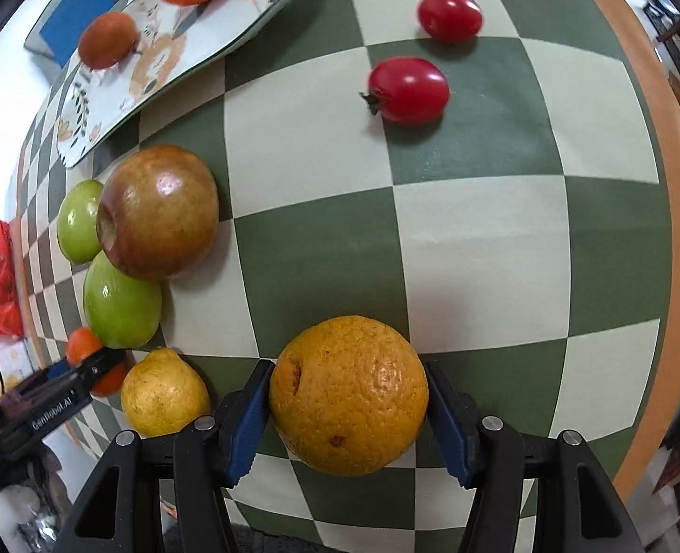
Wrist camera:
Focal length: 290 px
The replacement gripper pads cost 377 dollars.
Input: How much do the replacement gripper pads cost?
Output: The replacement gripper pads cost 377 dollars.
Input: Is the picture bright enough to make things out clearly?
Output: Yes, it is well lit.
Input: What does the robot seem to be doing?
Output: The gripper seems to be grasping or about to pick up a round citrus fruit.
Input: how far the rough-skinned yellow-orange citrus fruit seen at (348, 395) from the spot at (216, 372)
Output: 12.2 cm.
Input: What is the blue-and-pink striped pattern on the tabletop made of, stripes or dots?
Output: Neither; the tabletop has a green and off-white checkered pattern.
